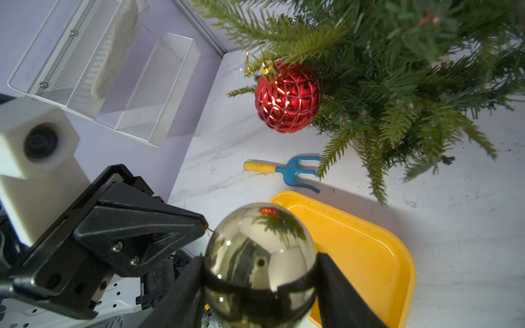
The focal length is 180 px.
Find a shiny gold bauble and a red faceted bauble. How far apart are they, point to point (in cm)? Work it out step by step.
Shiny gold bauble: pixel (259, 258), depth: about 7.6 cm
Red faceted bauble: pixel (287, 97), depth: about 14.2 cm
Gap across the image: about 8.6 cm
Depth gap = 14.2 - 7.6 = 6.6 cm
Distance = sqrt(gap across the image^2 + depth gap^2) = sqrt(8.6^2 + 6.6^2) = 10.8 cm
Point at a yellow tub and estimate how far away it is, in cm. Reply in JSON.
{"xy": [370, 255], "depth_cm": 32.4}
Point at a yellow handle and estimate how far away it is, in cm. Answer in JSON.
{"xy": [252, 166], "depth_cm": 50.8}
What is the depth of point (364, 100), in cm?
16.7
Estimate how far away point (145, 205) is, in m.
0.142
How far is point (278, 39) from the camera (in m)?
0.127
